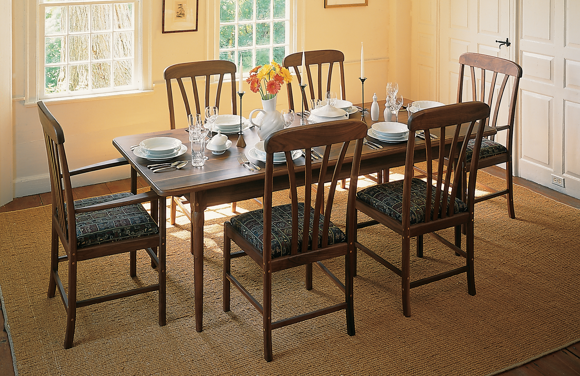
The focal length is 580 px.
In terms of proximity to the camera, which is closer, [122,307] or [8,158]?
[122,307]

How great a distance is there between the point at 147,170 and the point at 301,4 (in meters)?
2.93

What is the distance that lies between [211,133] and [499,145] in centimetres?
196

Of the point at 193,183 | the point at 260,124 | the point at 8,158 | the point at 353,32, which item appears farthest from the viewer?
the point at 353,32

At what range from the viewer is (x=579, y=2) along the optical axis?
405cm

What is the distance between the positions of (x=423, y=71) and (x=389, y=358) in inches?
146

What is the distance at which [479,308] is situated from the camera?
2.97m

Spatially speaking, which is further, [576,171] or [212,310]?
[576,171]

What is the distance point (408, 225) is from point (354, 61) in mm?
3092

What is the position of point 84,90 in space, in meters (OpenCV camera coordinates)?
(-1.59, -0.76, 4.51)

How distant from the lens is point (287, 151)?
2.29m

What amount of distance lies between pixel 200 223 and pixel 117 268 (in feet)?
3.36

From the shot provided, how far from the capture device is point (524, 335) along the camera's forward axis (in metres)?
2.75

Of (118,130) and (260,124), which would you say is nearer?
(260,124)

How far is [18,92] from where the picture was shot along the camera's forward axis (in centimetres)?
421

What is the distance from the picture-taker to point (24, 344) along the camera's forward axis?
2.68 meters

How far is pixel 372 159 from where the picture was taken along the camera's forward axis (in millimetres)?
3043

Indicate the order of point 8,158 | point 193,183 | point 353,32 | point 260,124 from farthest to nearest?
point 353,32, point 8,158, point 260,124, point 193,183

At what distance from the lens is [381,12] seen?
18.5 feet

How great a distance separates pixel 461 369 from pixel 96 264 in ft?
6.91

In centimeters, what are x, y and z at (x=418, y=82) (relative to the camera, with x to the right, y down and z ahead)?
(127, -105, 576)

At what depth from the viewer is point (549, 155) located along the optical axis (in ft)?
14.9

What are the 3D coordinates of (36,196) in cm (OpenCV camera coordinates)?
(-193, 7, 443)
